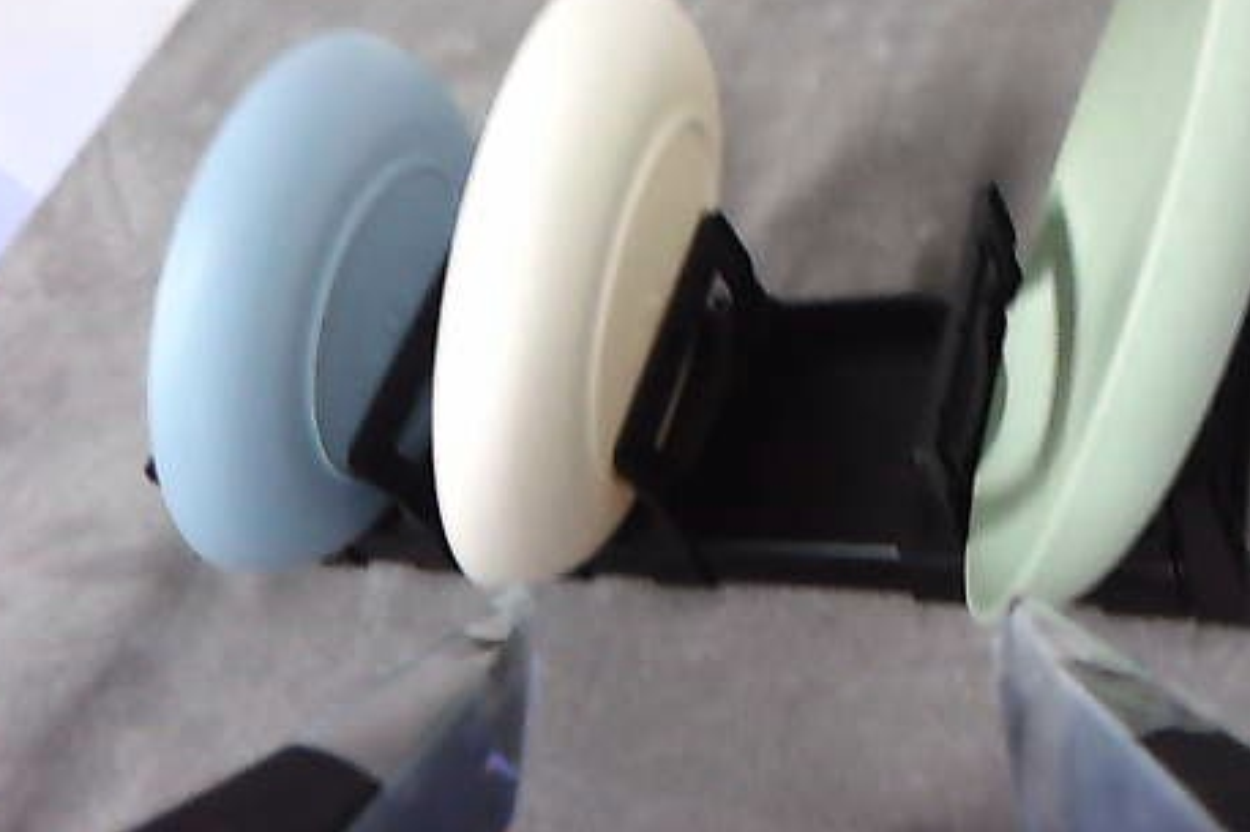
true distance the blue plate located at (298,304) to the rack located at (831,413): 18.5 centimeters.
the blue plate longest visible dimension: 18.3 centimeters.
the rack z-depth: 45.0 centimeters.
